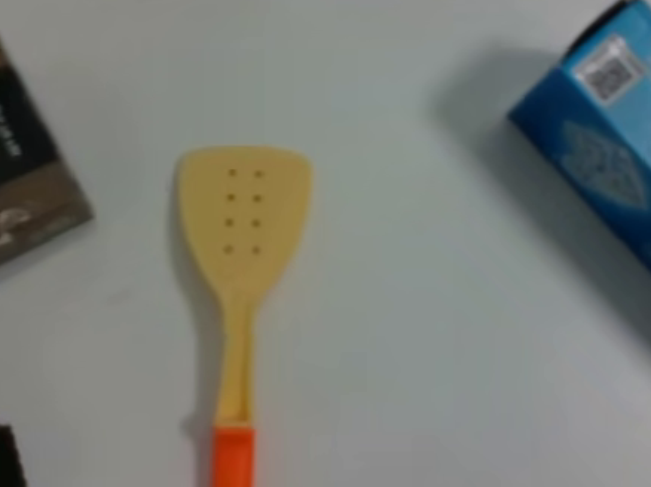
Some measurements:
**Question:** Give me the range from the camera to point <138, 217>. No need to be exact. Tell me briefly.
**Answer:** From where the picture was taken, point <138, 217> is about 327mm away.

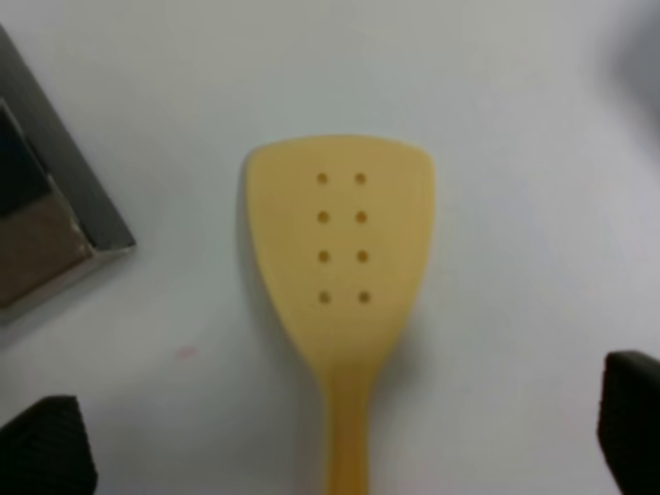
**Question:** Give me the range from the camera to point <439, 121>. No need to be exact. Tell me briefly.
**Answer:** From where the picture was taken, point <439, 121> is about 163mm away.

